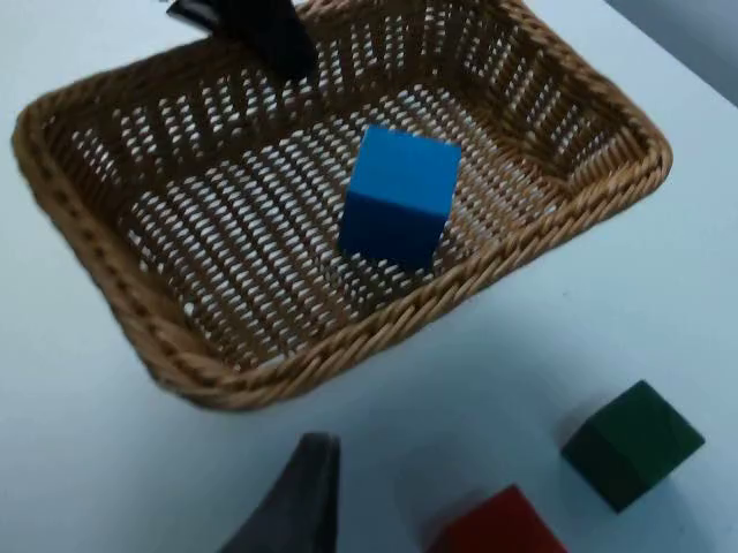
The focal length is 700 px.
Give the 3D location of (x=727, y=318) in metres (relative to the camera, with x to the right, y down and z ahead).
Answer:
(0.260, 0.016, 0.514)

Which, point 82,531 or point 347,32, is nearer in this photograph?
point 82,531

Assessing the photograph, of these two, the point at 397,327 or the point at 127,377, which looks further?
the point at 127,377

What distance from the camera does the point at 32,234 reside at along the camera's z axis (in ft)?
1.586

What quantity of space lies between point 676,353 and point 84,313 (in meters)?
0.397

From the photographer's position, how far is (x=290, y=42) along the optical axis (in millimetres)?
385

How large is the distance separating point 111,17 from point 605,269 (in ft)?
1.567

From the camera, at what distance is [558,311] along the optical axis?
499mm

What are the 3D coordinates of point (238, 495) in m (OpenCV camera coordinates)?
(-0.072, 0.111, 0.394)

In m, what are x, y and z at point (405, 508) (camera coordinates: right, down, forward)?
(0.021, 0.121, 0.402)

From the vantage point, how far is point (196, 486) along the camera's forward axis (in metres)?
0.394

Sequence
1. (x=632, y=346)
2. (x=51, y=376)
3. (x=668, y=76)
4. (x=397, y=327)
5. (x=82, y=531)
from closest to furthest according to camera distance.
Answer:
(x=397, y=327) → (x=82, y=531) → (x=51, y=376) → (x=632, y=346) → (x=668, y=76)

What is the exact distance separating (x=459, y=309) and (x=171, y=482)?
220 millimetres

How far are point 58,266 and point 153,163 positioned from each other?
0.341 feet

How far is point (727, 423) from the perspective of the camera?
46.2cm

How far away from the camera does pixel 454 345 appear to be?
0.472 meters

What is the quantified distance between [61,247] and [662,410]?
1.295 feet

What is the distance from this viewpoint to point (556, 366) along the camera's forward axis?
0.472 meters

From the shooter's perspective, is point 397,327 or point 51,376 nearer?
point 397,327

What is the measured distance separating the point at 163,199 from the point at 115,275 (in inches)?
6.27

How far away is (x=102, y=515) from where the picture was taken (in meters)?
0.379

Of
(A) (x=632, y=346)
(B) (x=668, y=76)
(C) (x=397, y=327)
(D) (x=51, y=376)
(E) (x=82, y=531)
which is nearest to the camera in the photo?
(C) (x=397, y=327)

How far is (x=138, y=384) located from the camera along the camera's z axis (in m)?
0.427
